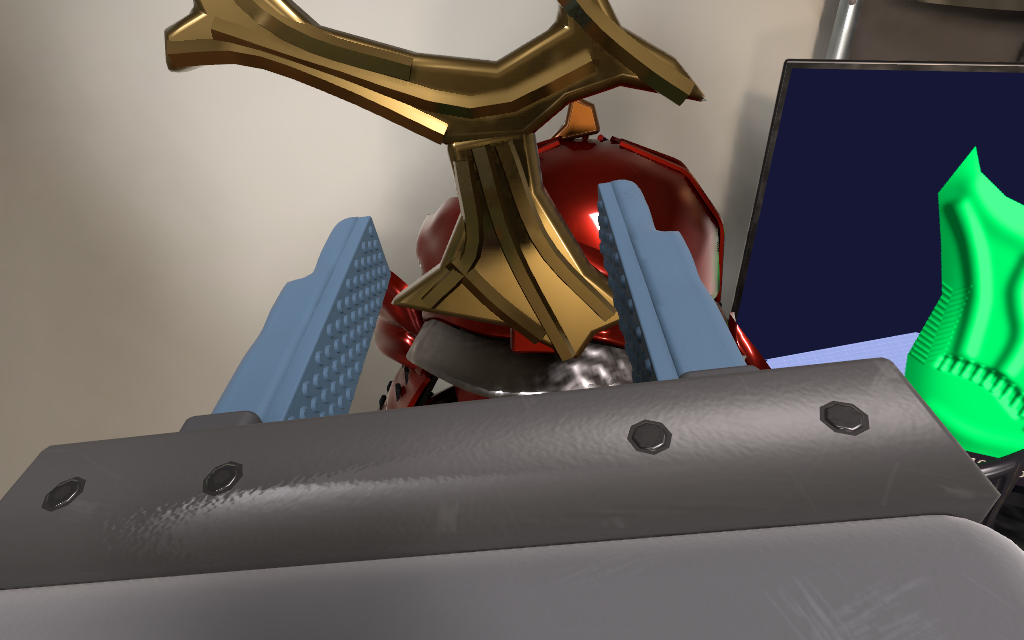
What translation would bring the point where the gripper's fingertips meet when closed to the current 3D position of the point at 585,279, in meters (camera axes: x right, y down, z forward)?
(0.034, 0.010, 0.052)

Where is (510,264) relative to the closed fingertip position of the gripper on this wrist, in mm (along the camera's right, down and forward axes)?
(6, 4, 48)

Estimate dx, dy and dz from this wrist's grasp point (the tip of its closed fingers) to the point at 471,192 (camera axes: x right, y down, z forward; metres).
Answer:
(-0.007, -0.019, 0.037)

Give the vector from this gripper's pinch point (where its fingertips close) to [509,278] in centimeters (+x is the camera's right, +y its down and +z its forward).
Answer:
(0.6, 0.9, 5.3)

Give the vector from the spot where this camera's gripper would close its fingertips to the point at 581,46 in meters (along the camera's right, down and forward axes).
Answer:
(0.028, -0.060, 0.016)

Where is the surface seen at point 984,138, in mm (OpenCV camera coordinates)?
(635, -244, 725)

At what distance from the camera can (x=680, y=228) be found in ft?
0.970

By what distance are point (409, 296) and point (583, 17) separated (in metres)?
0.113

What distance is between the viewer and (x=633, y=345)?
0.103 m

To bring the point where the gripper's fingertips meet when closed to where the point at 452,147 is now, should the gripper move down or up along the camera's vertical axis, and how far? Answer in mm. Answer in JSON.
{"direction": "up", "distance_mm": 34}

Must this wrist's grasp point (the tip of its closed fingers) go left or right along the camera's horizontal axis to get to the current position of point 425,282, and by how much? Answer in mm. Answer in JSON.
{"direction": "left", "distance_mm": 27}

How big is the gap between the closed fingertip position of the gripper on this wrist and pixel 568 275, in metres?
0.057

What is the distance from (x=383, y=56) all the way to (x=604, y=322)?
0.120 metres

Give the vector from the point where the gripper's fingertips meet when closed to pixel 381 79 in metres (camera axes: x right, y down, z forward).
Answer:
(-0.035, -0.052, 0.022)

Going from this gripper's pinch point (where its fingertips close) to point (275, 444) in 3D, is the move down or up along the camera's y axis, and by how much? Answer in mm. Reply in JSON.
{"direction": "down", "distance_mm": 40}

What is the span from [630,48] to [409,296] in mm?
115

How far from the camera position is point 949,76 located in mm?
713

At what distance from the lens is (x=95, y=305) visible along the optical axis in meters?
0.730

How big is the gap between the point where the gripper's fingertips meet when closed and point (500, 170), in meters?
0.044

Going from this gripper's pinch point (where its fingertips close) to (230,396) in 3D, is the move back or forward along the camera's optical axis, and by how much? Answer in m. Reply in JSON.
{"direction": "back", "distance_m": 0.055}
